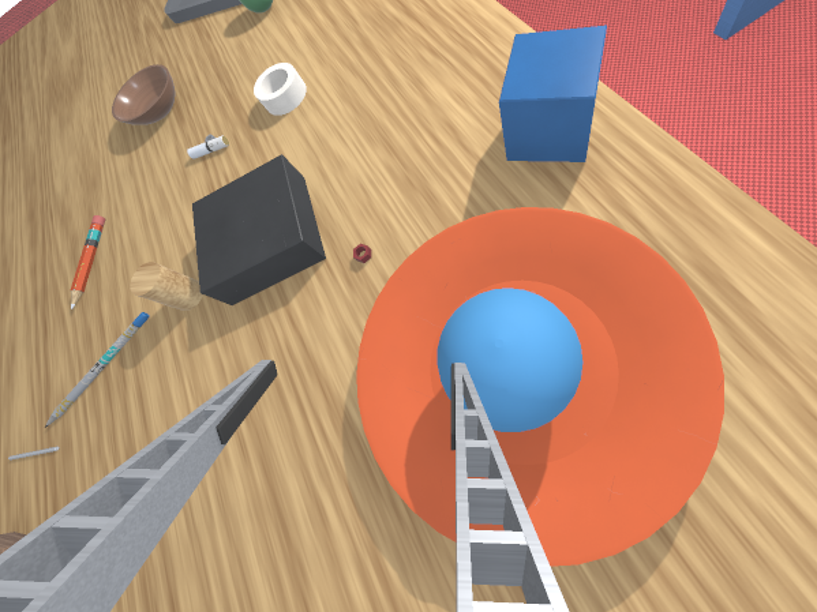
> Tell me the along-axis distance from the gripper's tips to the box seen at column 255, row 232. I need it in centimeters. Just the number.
16.2
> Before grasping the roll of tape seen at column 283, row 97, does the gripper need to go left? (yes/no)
Yes
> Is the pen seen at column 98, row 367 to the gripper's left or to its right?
left
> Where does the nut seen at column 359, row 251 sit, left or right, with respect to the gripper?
left
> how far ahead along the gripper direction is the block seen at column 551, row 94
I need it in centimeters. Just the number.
14.0
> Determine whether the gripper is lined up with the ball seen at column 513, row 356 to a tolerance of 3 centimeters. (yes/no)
No
